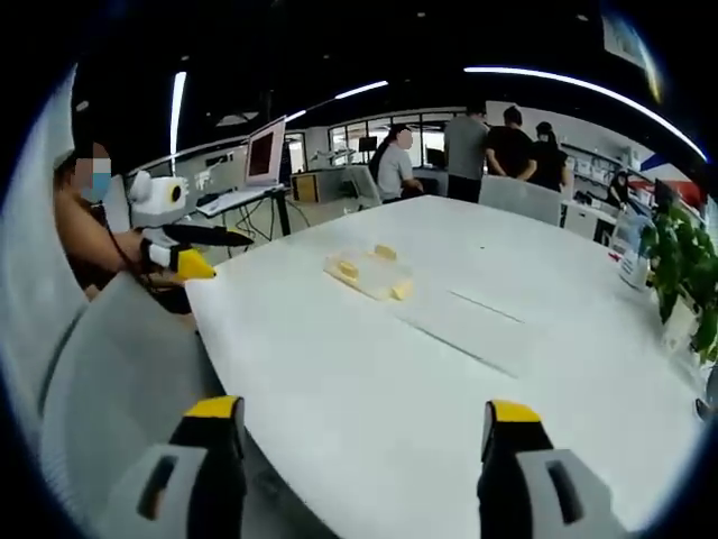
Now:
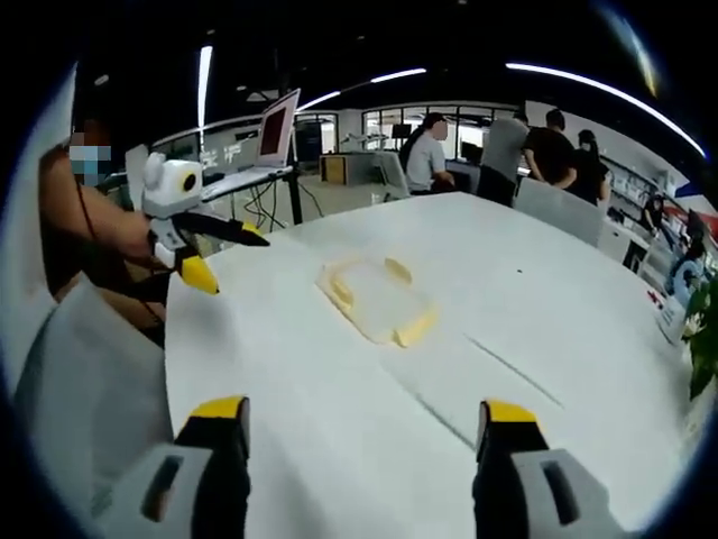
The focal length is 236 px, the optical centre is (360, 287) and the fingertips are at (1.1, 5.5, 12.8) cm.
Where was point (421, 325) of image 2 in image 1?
[410, 284]
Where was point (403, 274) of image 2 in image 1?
[389, 255]
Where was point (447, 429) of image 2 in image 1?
[441, 342]
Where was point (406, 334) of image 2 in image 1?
[401, 290]
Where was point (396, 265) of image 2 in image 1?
[384, 249]
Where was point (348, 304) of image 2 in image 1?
[353, 278]
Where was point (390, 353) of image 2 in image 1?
[390, 304]
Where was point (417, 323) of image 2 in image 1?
[407, 284]
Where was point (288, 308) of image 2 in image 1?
[306, 287]
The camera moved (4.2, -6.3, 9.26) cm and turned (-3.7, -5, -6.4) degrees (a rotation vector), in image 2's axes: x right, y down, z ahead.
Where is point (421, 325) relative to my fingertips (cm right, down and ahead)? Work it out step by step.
Same point in image 1: (410, 284)
Lens distortion: small
Without the rotation = (410, 284) rotated by (3.7, 5, 6.4) degrees = (433, 275)
Parallax in y = 275 - 325 = -50 px
Pixels from centre = 275 - 287 = -12 px
Depth = (focal length · move down - pixels from centre · move ahead) / parallax = (236 · (-6.3) - (-12) · 9.26) / (-50) = (-1486.8 - (-111.12)) / (-50) = -1375.68 / (-50) = 27.5 cm
Right of the camera ≈ 7.3 cm
Down from the camera ≈ 4.6 cm
From the fingertips = (right, down, depth) - fingertips = (7.3, 4.6, 27.5) - (1.1, 5.5, 12.8) = (6.2, -0.9, 14.7) cm
Would closing now pinch that exact spot? no
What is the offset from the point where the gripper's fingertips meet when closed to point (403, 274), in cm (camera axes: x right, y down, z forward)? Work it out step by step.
Same point in image 1: (389, 255)
Lens distortion: small
Without the rotation = (389, 255) rotated by (3.7, 5, 6.4) degrees = (415, 243)
Parallax in y = 243 - 274 = -31 px
Pixels from centre = 243 - 287 = -44 px
Depth = (focal length · move down - pixels from centre · move ahead) / parallax = (236 · (-6.3) - (-44) · 9.26) / (-31) = (-1486.8 - (-407.44)) / (-31) = -1079.36 / (-31) = 34.8 cm
Right of the camera = (x - centre x) · depth / focal length = (403 - 360) · 34.8 / 236 = 6.3 cm
Down from the camera = (y - centre y) · depth / focal length = (274 - 287) · 34.8 / 236 = -1.9 cm
From the fingertips = (right, down, depth) - fingertips = (6.3, -1.9, 34.8) - (1.1, 5.5, 12.8) = (5.2, -7.4, 22.0) cm
Would closing now pinch that exact spot? no
